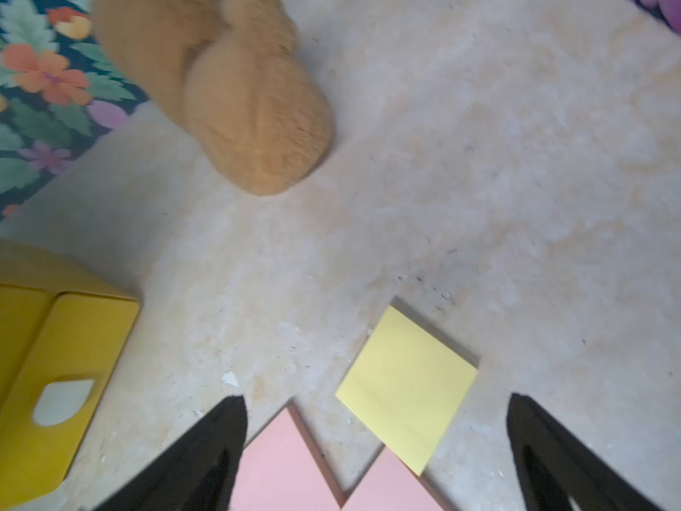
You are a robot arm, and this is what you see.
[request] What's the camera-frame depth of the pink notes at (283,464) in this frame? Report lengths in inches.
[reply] 9.3 inches.
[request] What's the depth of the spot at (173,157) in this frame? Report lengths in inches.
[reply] 15.6 inches.
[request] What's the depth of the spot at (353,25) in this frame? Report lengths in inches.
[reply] 12.7 inches.
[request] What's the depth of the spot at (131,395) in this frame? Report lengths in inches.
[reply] 12.7 inches.
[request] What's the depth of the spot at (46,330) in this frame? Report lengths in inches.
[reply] 10.5 inches.
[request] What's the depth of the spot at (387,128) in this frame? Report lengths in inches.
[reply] 10.7 inches.
